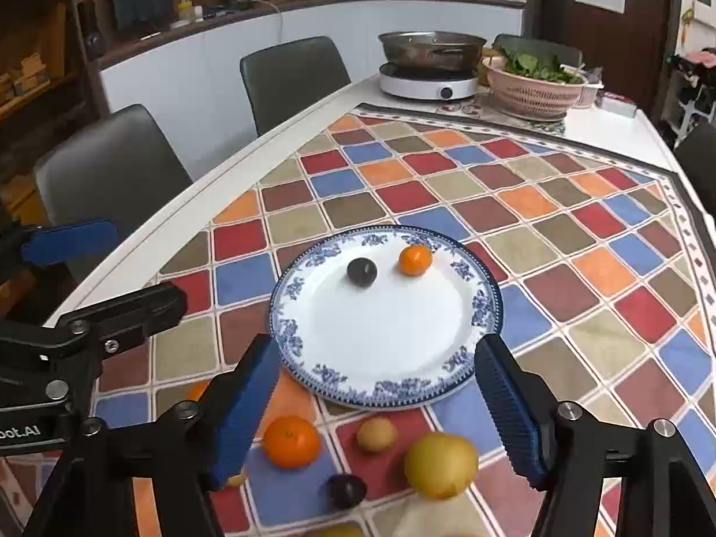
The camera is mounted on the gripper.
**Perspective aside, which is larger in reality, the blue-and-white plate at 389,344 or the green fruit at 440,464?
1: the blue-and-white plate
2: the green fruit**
1

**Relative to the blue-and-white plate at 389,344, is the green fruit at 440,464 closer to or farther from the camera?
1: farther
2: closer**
2

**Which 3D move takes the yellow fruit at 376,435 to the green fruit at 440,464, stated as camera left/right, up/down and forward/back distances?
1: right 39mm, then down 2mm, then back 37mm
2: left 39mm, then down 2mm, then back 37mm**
1

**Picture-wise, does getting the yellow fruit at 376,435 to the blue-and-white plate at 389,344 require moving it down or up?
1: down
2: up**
2

